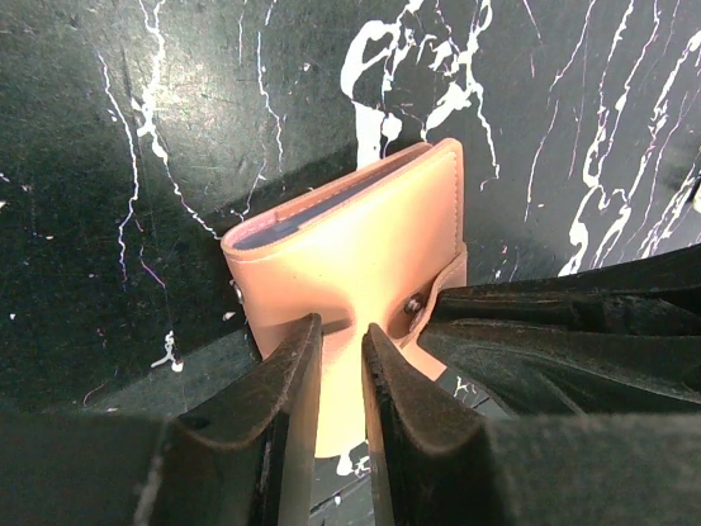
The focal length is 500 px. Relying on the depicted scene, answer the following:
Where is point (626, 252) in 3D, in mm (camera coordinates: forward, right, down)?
(323, 180, -7)

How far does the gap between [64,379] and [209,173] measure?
0.064 meters

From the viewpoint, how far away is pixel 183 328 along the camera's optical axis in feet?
0.455

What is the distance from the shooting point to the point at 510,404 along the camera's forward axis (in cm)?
15.7

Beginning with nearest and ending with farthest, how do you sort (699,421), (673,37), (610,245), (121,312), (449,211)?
(699,421), (121,312), (449,211), (673,37), (610,245)

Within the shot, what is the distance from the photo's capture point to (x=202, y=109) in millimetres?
111

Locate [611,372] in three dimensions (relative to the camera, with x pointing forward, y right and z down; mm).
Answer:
(121, 64, 27)

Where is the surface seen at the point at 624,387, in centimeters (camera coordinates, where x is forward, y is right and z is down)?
(12.8, 7.1, 3.2)

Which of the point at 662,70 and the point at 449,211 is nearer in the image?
the point at 449,211

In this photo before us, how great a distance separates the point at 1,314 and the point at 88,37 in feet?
0.204

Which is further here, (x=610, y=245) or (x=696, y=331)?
(x=610, y=245)

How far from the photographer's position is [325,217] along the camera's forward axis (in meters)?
0.130

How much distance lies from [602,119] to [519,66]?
0.074 metres

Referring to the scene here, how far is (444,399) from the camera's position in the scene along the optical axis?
87mm

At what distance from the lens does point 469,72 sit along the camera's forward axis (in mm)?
155

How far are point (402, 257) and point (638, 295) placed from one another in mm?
66

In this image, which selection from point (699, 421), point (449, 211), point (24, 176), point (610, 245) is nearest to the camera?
point (699, 421)

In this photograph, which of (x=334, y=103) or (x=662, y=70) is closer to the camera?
(x=334, y=103)

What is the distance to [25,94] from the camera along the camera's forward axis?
90 millimetres

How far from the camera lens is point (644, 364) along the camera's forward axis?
117mm

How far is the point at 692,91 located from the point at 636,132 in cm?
4.8

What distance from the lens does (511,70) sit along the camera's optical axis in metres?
0.167

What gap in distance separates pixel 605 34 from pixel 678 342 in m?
0.130
